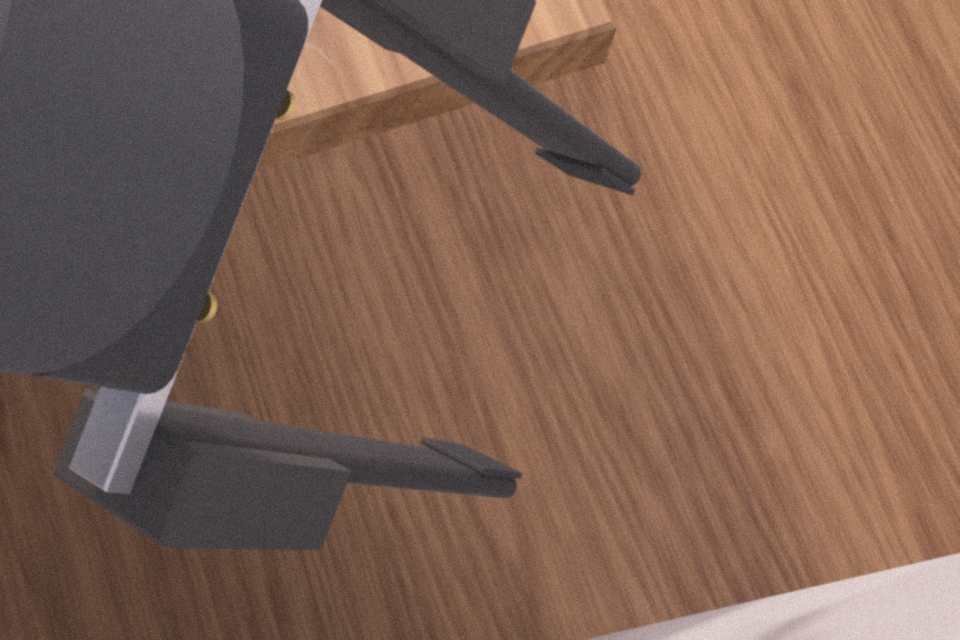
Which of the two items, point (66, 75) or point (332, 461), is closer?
point (66, 75)

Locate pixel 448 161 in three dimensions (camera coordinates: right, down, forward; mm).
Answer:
(-32, -162, 1221)

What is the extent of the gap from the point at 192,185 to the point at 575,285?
3.459 feet

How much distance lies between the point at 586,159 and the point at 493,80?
50 mm

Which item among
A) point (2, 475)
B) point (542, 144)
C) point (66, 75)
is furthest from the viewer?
point (2, 475)

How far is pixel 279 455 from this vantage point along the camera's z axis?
8.43 inches

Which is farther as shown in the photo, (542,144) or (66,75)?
(542,144)

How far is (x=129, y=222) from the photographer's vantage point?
0.460ft

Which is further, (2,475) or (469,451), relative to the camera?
(2,475)

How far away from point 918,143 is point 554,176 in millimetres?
391

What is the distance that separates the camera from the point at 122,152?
0.135 meters

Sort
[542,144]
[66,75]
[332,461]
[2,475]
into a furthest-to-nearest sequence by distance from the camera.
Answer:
[2,475] → [542,144] → [332,461] → [66,75]

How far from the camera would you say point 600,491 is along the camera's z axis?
113.3cm

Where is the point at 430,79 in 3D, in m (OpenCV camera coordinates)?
(-0.017, -0.084, 0.418)

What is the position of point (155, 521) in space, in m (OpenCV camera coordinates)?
(-0.052, 0.032, 0.192)

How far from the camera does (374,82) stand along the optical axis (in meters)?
0.416

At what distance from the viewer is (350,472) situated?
226mm

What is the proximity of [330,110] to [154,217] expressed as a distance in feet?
0.907

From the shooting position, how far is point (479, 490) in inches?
11.03

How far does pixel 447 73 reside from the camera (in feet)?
0.763

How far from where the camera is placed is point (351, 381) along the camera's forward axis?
1.147m

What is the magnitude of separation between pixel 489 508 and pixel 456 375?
0.132 m

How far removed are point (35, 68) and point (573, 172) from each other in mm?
183
